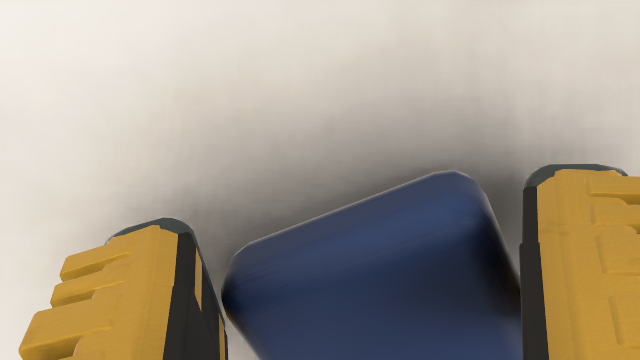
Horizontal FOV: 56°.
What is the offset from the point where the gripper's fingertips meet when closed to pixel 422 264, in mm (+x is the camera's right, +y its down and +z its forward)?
(11, -5, -3)

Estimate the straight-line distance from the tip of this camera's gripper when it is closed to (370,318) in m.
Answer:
0.009

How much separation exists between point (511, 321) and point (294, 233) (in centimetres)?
4.7

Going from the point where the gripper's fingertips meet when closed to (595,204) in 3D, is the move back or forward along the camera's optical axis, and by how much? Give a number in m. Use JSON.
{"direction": "back", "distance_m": 0.021}

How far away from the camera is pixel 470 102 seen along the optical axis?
4.86 inches

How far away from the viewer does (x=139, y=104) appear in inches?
5.04

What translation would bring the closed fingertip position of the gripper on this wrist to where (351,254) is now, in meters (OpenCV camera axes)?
(-0.002, -0.006, 0.000)

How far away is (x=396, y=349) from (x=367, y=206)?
0.03 metres

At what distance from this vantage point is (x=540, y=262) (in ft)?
0.29

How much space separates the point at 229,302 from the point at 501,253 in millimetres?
55

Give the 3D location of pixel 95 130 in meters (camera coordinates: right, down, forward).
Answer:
(-0.049, -0.011, 0.132)

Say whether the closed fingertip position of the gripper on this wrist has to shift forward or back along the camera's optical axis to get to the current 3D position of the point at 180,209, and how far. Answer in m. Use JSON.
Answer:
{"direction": "forward", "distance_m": 0.024}

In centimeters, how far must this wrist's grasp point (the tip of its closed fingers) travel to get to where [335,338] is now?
1.5

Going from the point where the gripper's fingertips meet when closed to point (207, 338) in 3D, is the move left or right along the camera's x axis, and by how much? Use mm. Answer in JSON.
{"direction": "left", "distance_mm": 28}

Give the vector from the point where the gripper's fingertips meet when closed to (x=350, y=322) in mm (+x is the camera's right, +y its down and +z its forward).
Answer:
(-2, 8, 5)

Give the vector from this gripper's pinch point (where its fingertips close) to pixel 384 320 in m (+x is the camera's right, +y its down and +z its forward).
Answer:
(0.005, 0.007, 0.005)

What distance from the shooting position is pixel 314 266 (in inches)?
4.66

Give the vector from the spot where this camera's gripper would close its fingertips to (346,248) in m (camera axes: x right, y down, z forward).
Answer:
(-0.003, -0.007, 0.001)

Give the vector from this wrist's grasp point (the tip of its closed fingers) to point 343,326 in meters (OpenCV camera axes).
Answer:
(-0.003, 0.009, 0.006)

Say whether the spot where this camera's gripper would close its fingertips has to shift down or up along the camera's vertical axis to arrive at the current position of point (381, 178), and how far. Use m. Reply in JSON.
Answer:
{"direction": "up", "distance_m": 0.021}
